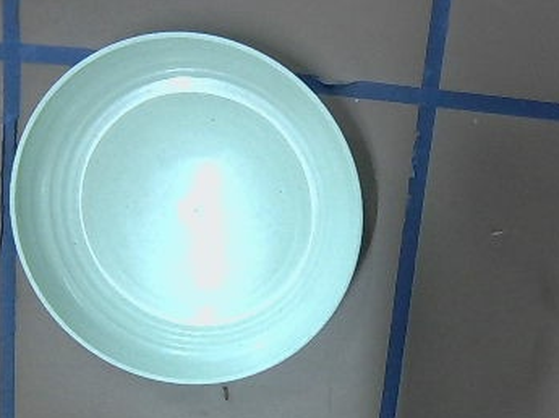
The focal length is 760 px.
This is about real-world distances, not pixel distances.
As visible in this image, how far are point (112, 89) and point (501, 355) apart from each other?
0.899ft

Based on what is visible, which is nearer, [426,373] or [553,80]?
[553,80]

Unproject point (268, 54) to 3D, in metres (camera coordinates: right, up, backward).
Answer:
(-0.006, 0.087, -0.440)

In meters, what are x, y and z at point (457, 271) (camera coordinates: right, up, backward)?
(0.106, -0.037, -0.442)

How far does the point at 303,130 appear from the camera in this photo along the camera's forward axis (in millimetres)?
431

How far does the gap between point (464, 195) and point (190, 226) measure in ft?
0.529

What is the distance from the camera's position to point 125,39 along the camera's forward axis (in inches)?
17.73

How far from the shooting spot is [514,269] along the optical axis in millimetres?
437

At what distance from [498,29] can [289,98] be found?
0.123m

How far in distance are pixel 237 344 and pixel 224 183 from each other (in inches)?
3.75

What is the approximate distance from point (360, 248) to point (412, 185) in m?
0.048

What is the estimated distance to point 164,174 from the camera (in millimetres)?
452

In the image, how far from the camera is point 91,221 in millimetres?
461

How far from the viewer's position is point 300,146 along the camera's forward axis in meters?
0.436

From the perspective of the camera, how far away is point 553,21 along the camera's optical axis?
1.361ft

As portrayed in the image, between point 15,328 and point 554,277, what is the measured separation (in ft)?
1.086

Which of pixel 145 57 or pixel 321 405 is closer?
pixel 145 57

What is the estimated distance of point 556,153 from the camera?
42.4 centimetres

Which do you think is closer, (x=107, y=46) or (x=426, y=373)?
(x=107, y=46)

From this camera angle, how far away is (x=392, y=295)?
450 millimetres

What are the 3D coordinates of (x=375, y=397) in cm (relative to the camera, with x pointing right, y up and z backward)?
(5.9, -11.7, -46.1)
